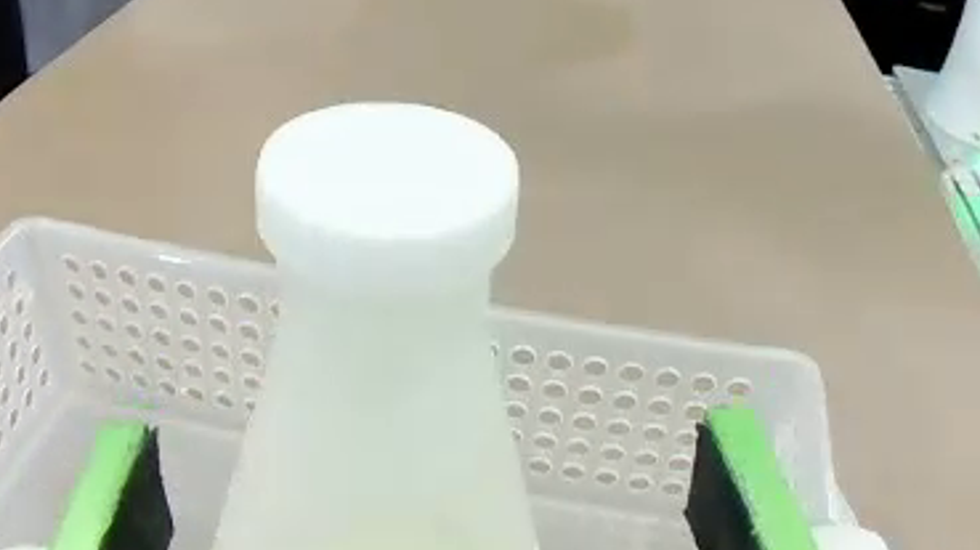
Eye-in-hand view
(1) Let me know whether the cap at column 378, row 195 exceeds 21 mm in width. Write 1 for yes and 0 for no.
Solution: 1
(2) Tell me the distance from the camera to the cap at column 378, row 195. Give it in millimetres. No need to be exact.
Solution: 171 mm
